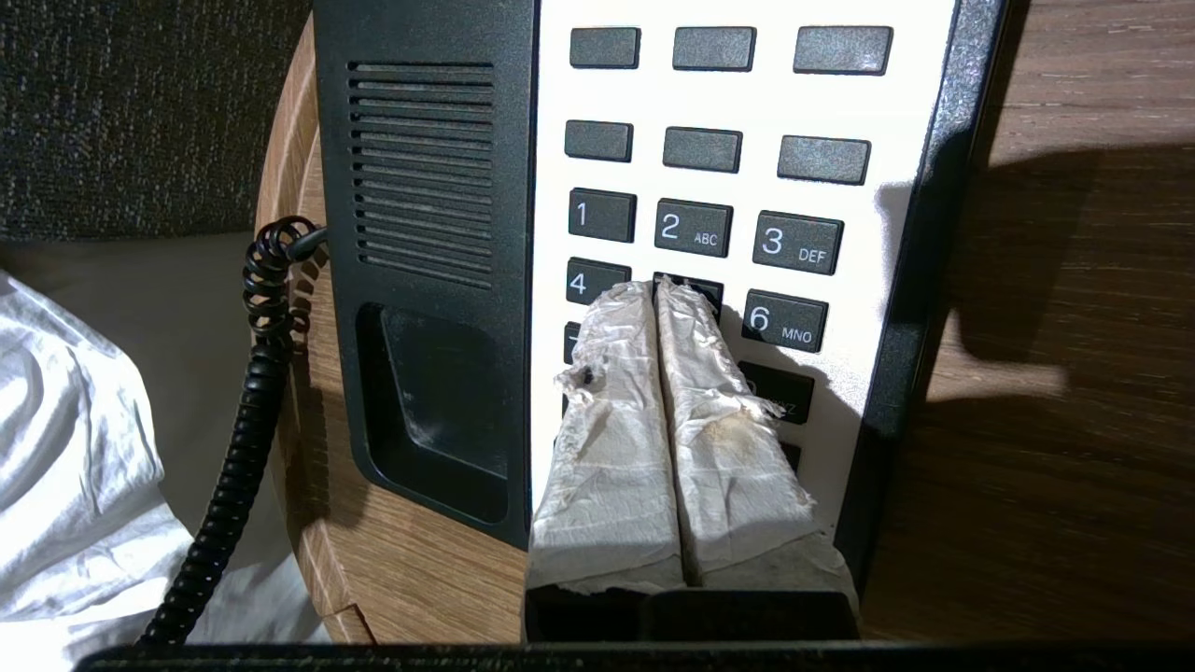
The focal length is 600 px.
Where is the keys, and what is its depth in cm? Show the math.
Pixel: (705, 229)
Endpoints: (656, 224), (728, 232)
Apparent size = √((728 - 656)² + (232 - 224)²) = 72 px
True size ≈ 1.5 cm
Distance = focal length · true size / apparent size = 600 · 1.5 / 72 = 12.5 cm
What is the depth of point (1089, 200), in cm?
10.7
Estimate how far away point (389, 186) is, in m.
0.155
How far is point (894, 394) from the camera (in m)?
0.108
